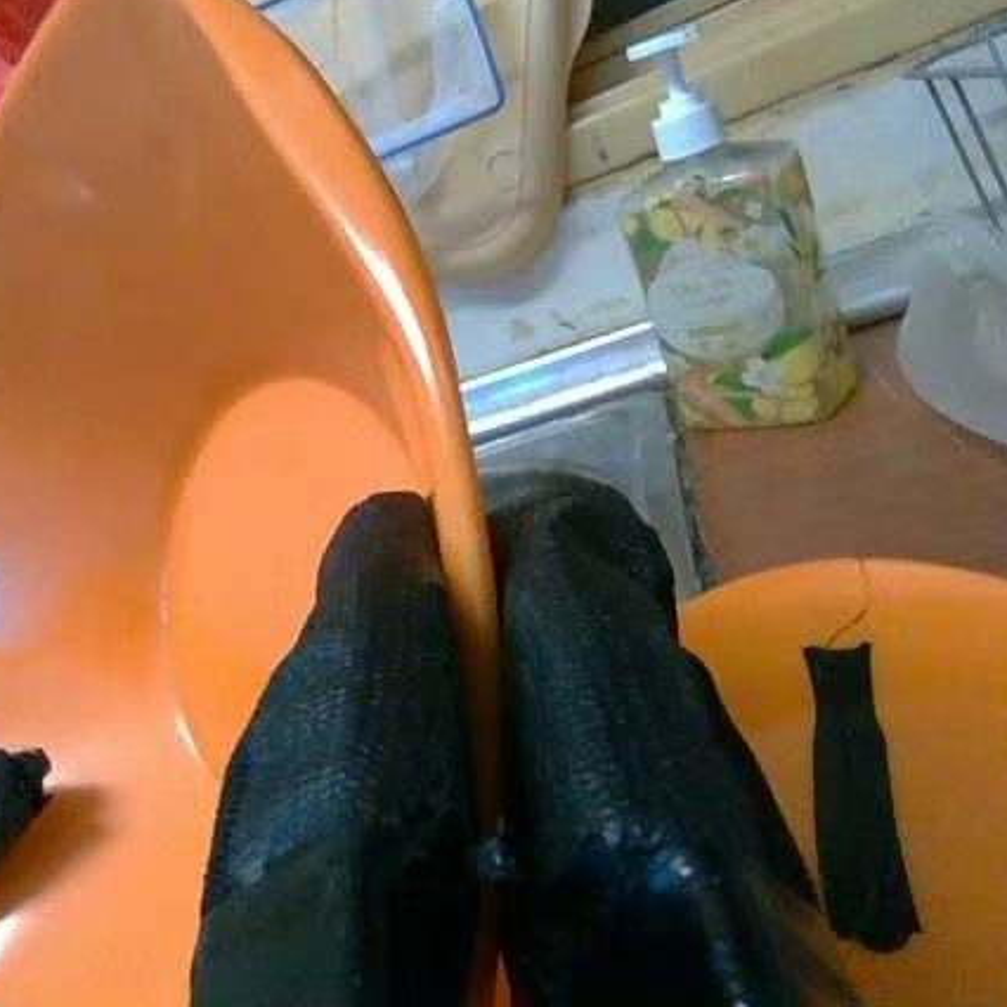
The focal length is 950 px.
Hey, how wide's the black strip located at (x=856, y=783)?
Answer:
approx. 18mm
